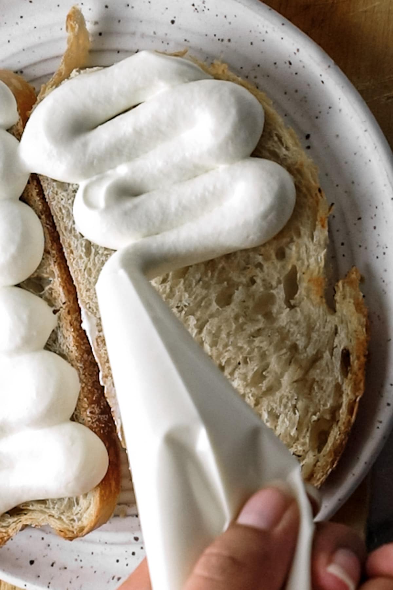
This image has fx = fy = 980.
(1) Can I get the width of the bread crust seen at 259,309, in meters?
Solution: 0.077 meters
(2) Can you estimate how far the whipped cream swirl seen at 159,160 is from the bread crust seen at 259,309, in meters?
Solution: 0.051 meters
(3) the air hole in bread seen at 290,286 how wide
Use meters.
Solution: 0.004 meters
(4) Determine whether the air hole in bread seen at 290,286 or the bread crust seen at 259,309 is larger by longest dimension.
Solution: the bread crust
